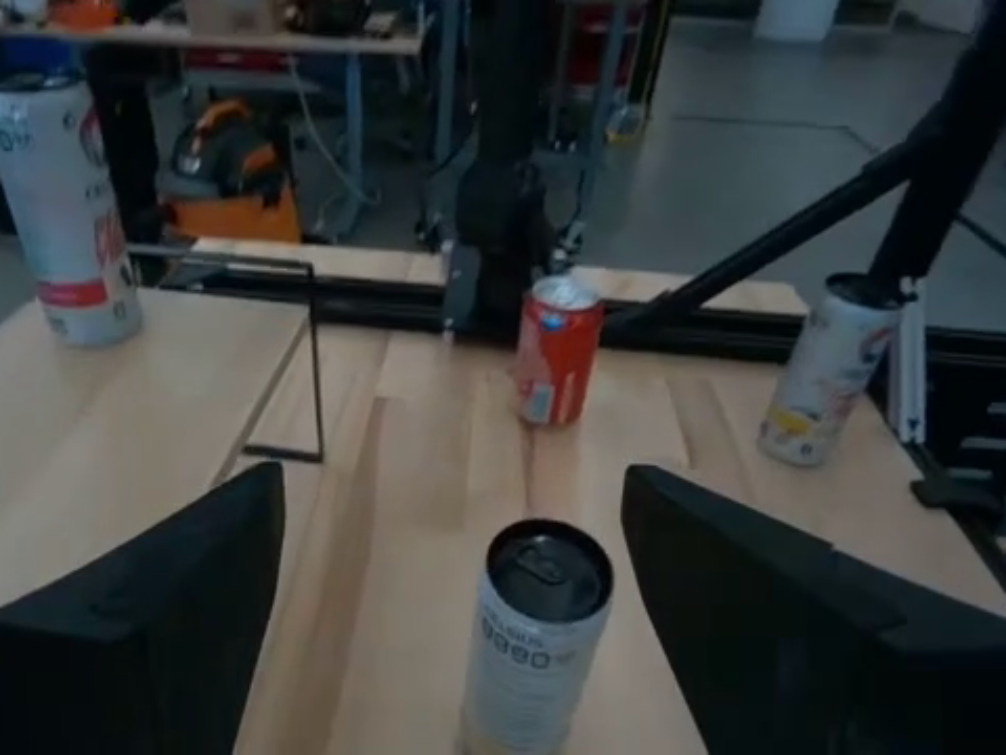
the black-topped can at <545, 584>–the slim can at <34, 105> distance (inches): 13.2
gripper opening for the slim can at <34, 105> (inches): 2.1
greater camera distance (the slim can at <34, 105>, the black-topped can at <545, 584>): slim can
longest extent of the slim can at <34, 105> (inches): 6.0
